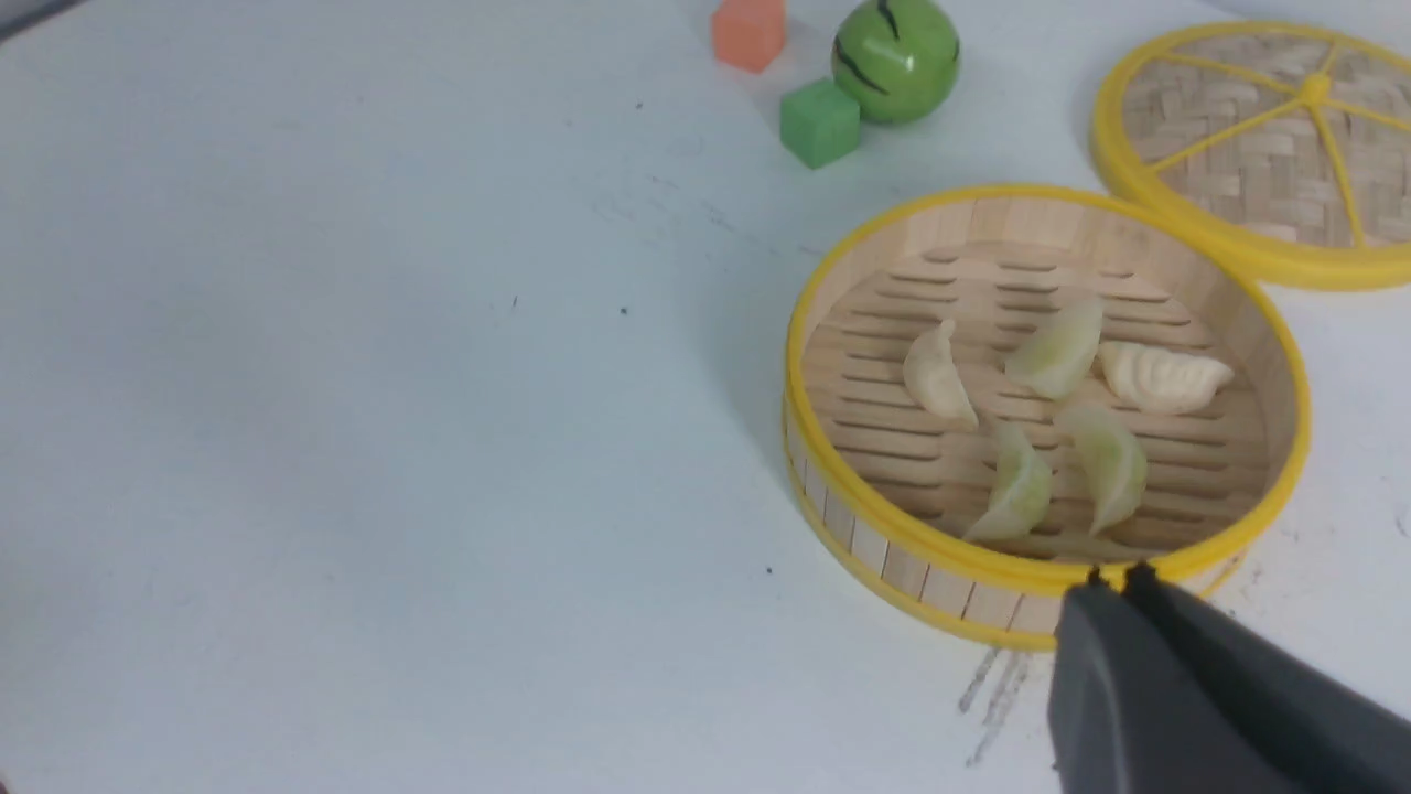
**Question:** What gripper opening do I need for the pale dumpling located at [1169, 382]? Reply in plain English.
**Answer:** About 3.0 centimetres, judging by the image.

**Question:** In this picture, how far from the camera is the pale dumpling located at [1169, 382]? Reply in plain English.
**Answer:** About 45.5 centimetres from the camera.

